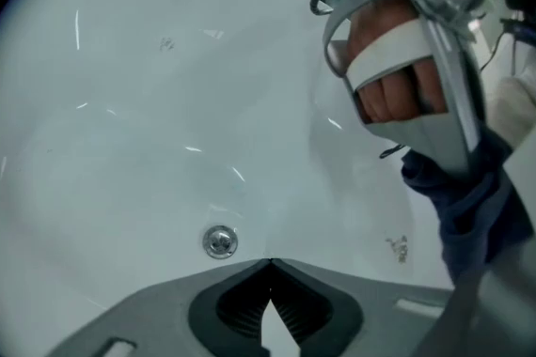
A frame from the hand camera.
**Question:** Measure the width of the drain from the image. Measure in cm.
**Answer:** The drain is approximately 7.3 cm in width.

**Question:** Tell me how far into the scene the drain sits, measured from the camera. Measure in cm.
**Answer:** The camera sees the drain at a depth of 27.6 cm.

